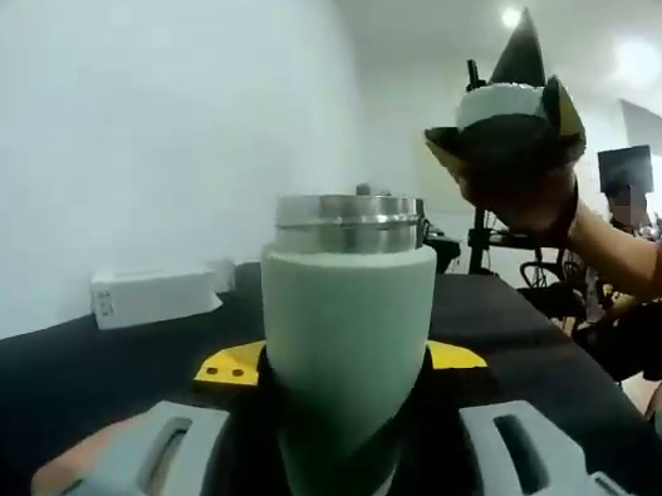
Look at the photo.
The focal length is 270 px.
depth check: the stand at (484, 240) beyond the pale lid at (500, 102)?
Yes.

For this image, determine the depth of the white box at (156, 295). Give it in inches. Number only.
11.8

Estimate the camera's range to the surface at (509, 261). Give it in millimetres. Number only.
2068

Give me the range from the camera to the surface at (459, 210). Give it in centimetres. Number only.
215.1

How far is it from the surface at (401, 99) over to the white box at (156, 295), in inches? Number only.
97.7

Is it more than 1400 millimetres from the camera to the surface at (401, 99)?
Yes.

